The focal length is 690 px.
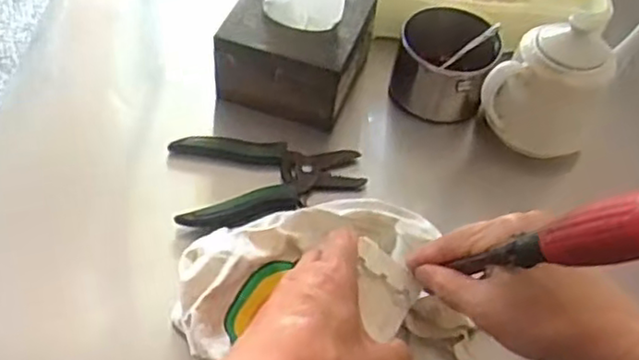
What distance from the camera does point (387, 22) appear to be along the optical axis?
0.71m

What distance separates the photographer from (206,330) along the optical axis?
469mm

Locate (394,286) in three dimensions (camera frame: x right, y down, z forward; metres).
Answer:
(0.050, 0.071, 0.461)

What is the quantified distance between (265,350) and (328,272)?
7.1 centimetres

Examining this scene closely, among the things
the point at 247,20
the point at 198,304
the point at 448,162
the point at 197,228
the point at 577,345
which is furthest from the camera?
the point at 448,162

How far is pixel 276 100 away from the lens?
62.7 centimetres

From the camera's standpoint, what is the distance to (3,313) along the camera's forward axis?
0.50m

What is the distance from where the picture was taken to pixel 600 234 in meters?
0.30

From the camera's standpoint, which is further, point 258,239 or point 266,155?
point 266,155

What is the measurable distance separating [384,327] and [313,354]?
86mm

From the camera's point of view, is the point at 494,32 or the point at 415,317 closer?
the point at 415,317

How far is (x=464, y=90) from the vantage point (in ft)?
2.07

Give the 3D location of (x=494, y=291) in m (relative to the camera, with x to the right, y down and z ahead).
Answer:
(0.097, 0.062, 0.389)

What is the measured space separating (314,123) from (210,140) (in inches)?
3.79

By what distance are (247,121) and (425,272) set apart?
27.8 centimetres

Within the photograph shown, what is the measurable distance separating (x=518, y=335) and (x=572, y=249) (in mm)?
84

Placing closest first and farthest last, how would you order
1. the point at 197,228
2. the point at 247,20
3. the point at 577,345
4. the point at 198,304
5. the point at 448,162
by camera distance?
the point at 577,345 → the point at 198,304 → the point at 197,228 → the point at 247,20 → the point at 448,162

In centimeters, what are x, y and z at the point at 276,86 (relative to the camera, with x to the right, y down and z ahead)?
(-3.8, -8.3, 61.8)

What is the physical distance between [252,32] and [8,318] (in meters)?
0.31

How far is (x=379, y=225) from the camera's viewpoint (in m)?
0.56

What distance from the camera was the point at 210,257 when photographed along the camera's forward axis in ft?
1.62

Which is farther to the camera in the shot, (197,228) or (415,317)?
(197,228)

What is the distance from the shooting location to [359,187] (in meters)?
0.61
